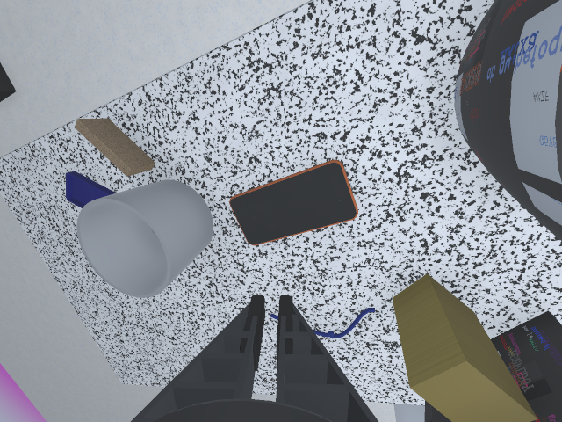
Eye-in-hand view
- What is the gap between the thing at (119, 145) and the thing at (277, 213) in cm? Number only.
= 11.5
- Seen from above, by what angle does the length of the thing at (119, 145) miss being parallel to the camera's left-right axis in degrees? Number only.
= 42
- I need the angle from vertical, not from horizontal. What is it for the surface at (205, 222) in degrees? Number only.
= 3
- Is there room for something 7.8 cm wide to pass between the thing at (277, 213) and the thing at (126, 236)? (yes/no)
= No
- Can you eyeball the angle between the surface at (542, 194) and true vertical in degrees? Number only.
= 3
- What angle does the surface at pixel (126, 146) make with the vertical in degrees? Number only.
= 0
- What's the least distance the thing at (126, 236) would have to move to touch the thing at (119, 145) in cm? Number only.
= 1.5
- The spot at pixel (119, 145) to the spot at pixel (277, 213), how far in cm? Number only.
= 21.3
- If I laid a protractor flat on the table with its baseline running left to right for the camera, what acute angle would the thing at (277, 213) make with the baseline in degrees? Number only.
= 23
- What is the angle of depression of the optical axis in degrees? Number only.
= 64
